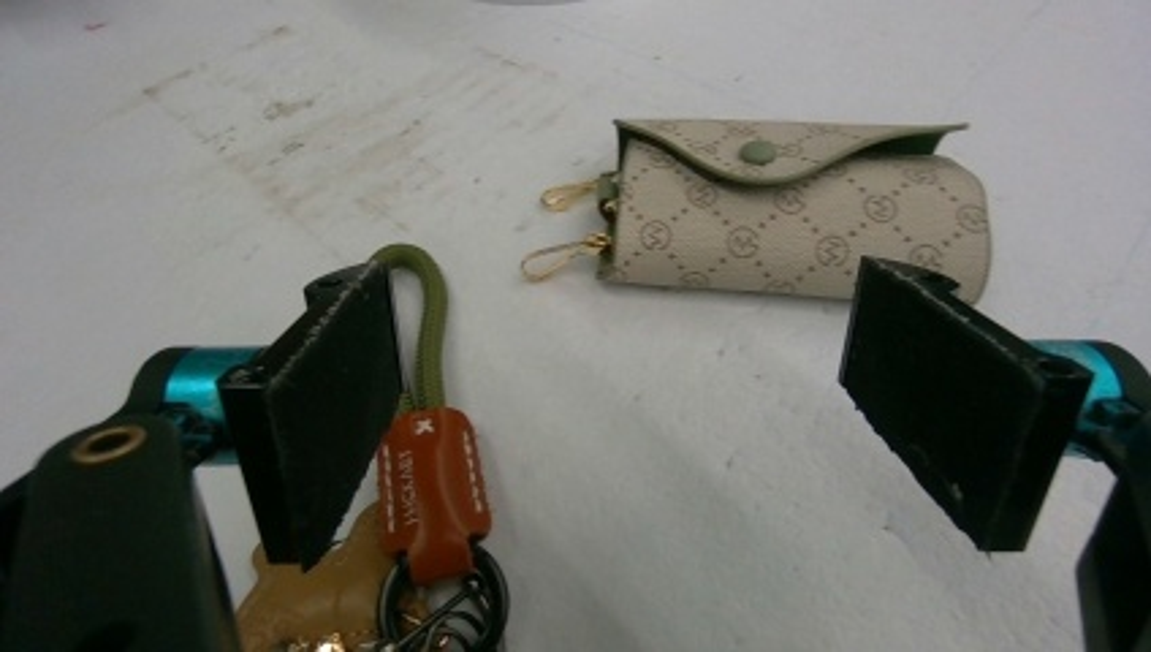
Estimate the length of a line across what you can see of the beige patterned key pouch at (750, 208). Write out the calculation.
Actual size: about 13.0 cm
Endpoints: (545, 203), (987, 214)
Size in the image = sqrt((987 - 545)^2 + (214 - 203)^2) = 442 px
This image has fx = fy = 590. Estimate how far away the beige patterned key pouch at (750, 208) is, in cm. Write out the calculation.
Distance from the camera = focal length * actual size / size in the image = 590 * 13.0 / 442 = 17.4 cm
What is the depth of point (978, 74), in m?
0.235
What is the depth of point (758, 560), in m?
0.132
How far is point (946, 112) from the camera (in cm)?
22.2
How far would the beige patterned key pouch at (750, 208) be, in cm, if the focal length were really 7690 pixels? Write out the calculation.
Distance from the camera = focal length * actual size / size in the image = 7690 * 13.0 / 442 = 226.2 cm
